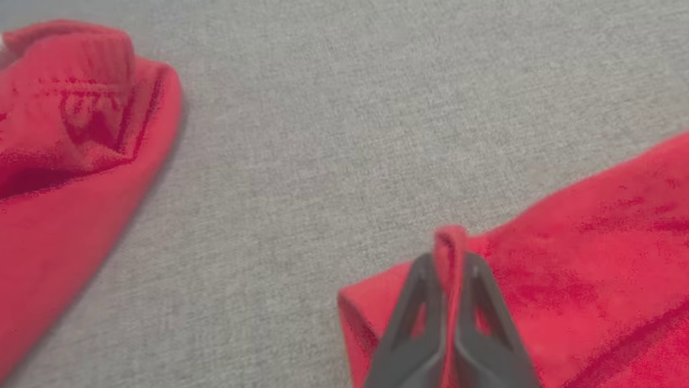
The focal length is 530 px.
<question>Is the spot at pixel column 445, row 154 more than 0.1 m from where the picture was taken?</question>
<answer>yes</answer>
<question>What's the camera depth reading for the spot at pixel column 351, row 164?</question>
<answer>about 0.175 m</answer>
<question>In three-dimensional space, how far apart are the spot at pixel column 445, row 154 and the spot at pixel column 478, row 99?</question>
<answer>about 0.028 m</answer>
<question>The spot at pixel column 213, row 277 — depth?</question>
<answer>about 0.158 m</answer>
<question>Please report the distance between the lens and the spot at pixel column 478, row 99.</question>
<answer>about 0.182 m</answer>
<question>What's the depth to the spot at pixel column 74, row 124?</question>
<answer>about 0.162 m</answer>
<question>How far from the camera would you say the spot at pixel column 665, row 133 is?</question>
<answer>about 0.157 m</answer>
